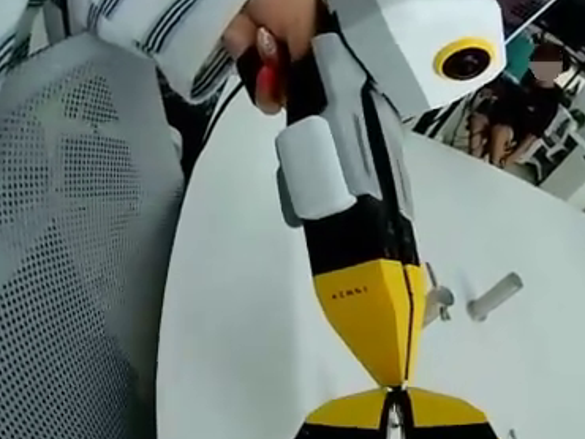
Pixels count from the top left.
- The surface at (456, 340): how much farther than the surface at (386, 250) in centimetres? Say it as you would aloud.
- Seventeen centimetres
- So how far away from us is the surface at (506, 288) in this picture in centimetres? Say it as you would aloud.
- Twenty-six centimetres
- Of the surface at (400, 393) and the surface at (547, 168), which sits deeper in the scene?
- The surface at (547, 168)
- i need the depth for the surface at (407, 322)
Report lengths in centimetres. Say it as you would aloud.
- Ten centimetres
- How far away from the viewer does the surface at (299, 153) sit in centimetres? Say it as you would aloud.
- Ten centimetres
- How far are the surface at (386, 250) and the surface at (547, 168) from each other in centimetres? Say it as you would aloud.
- Three hundred eighty-five centimetres
- How far from the surface at (400, 393) is the surface at (407, 322) in centimetres? Say it as you would aloud.
- Three centimetres
